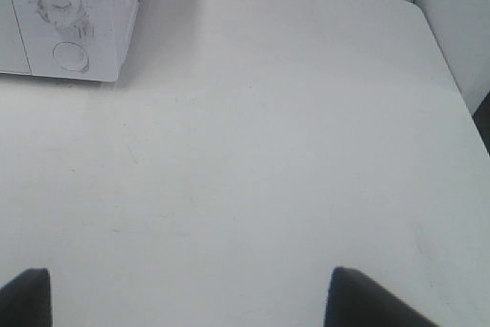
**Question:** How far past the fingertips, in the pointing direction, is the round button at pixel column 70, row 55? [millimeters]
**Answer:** Approx. 406 millimetres.

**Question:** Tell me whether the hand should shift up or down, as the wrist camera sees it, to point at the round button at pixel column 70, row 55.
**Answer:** Up, in the camera frame.

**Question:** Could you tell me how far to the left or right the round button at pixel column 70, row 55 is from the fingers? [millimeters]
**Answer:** 114 millimetres left or so.

